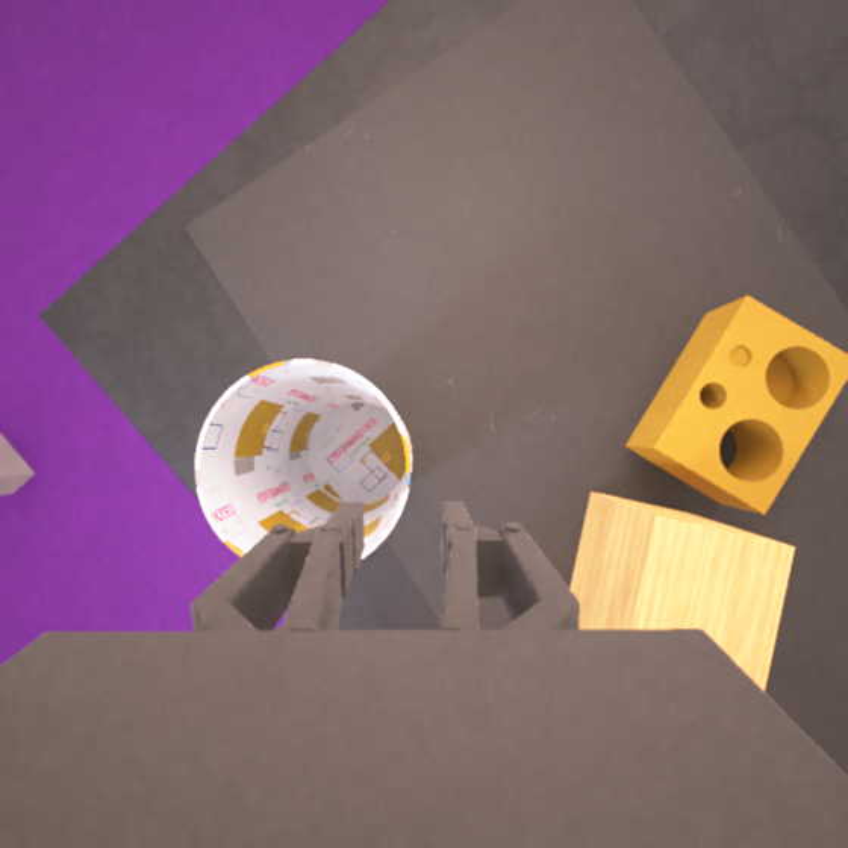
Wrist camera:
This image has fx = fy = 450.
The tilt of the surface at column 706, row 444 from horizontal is 0 degrees.
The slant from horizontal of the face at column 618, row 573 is 90 degrees.
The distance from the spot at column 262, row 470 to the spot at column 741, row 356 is 32 centimetres.
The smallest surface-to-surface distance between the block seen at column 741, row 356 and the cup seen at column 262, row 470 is 16 centimetres.
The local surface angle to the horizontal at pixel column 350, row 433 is 0 degrees.
